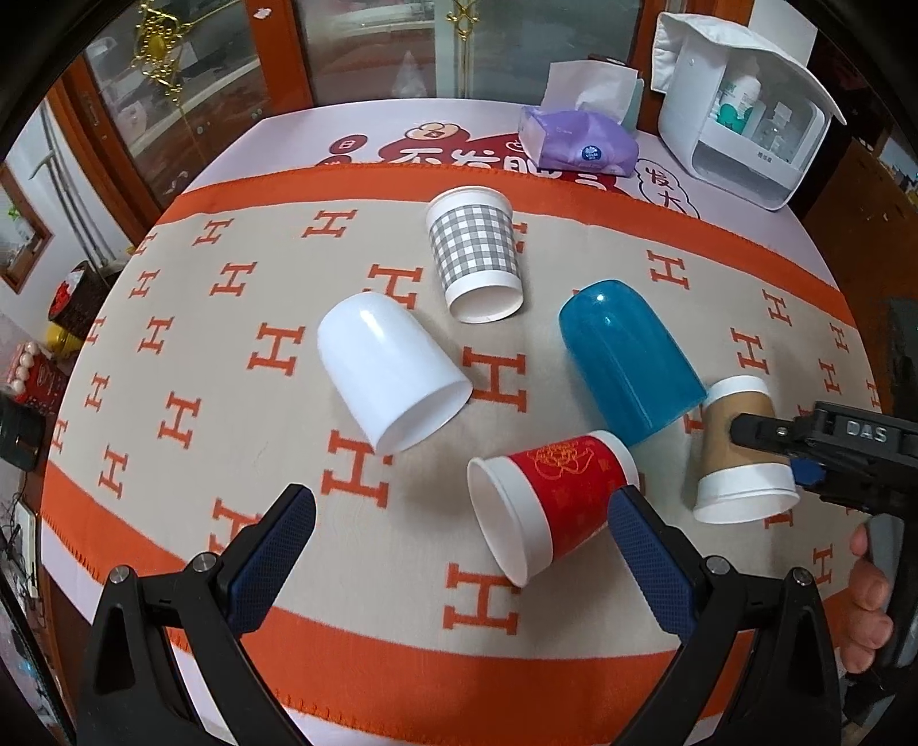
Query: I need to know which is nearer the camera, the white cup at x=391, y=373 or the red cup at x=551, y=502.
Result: The red cup.
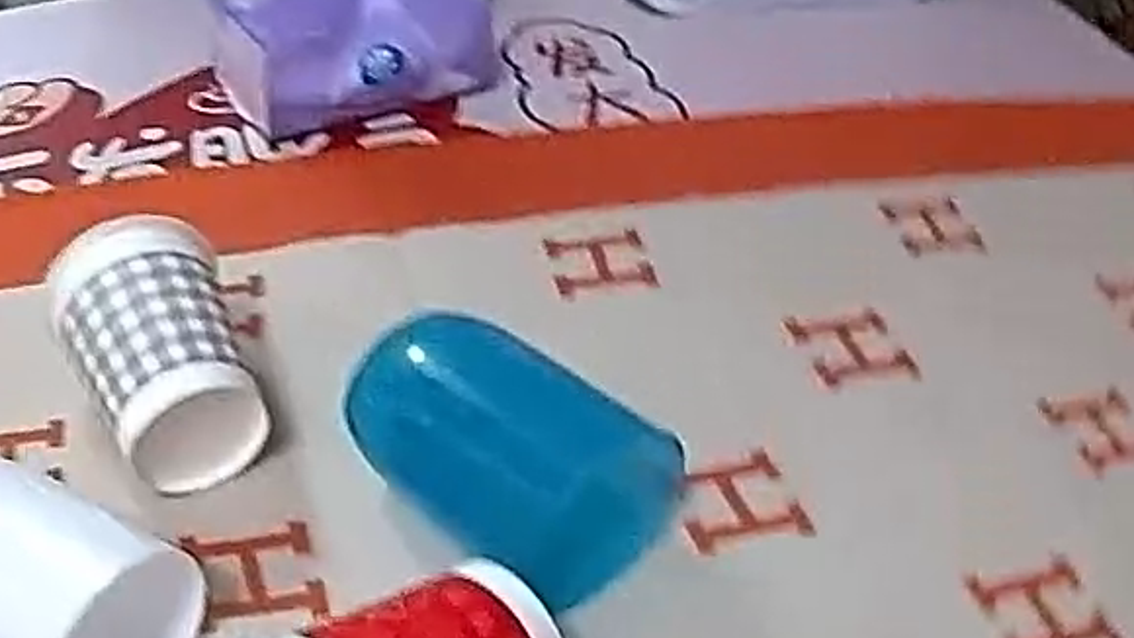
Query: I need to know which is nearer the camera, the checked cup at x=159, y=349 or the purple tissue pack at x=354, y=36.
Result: The checked cup.
